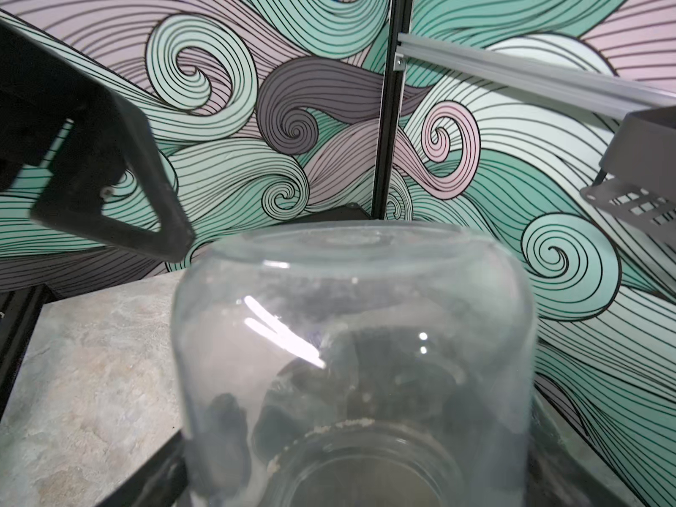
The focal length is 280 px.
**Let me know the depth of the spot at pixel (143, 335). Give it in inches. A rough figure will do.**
20 inches, roughly.

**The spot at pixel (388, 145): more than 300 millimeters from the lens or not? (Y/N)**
Y

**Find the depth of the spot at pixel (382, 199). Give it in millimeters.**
I'd estimate 754 millimeters.

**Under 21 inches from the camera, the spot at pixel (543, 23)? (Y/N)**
Y

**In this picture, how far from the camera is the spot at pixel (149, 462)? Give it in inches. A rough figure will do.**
Around 3 inches.

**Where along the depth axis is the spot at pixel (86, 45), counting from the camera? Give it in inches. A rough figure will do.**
17 inches.

